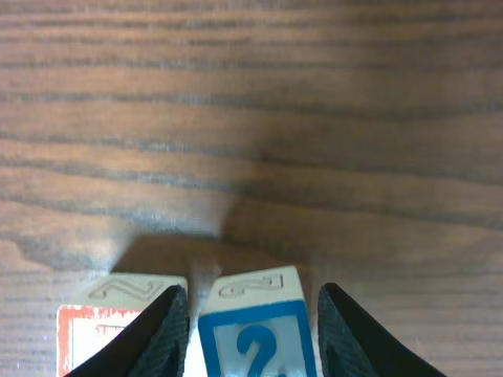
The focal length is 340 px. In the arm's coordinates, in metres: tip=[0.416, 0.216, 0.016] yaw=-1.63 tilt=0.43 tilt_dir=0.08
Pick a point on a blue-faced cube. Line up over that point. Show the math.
Blue-faced cube: at (253, 323)
Spot straight below the gripper: (247, 311)
Offset right in the picture ≈ 0.001 m
Offset up in the picture ≈ 0.000 m
Picture right, in the arm's axes = (cos(yaw), sin(yaw)) = (cos(-1.63), sin(-1.63)) = (-0.059, -0.998)
Picture up, in the arm's axes = (-sin(yaw), cos(yaw)) = (0.998, -0.059)
Move = offset right × picture right + offset up × picture up = 0.001 × (-0.059, -0.998) + 0.000 × (0.998, -0.059) = (0.000, -0.001) m
Target = tip + move = (0.416, 0.216) + (0.000, -0.001) = (0.416, 0.215) m
Length of the move = √(0.000² + (-0.001)²) = 0.001 m
Lined up already (within 0.02 m)? 0.001 < 0.02, so yes
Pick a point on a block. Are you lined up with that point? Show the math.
Block: at (94, 317)
Spot straight below the gripper: (247, 311)
Offset right in the picture ≈ -0.042 m
Offset up in the picture ≈ 0.000 m
Picture right, in the arm's axes = (cos(yaw), sin(yaw)) = (cos(-1.63), sin(-1.63)) = (-0.059, -0.998)
Picture up, in the arm's axes = (-sin(yaw), cos(yaw)) = (0.998, -0.059)
Move = offset right × picture right + offset up × picture up = -0.042 × (-0.059, -0.998) + 0.000 × (0.998, -0.059) = (0.002, 0.042) m
Target = tip + move = (0.416, 0.216) + (0.002, 0.042) = (0.418, 0.258) m
Length of the move = √(0.002² + 0.042²) = 0.042 m
Lined up (within 0.02 m)? 0.042 ≥ 0.02, so no
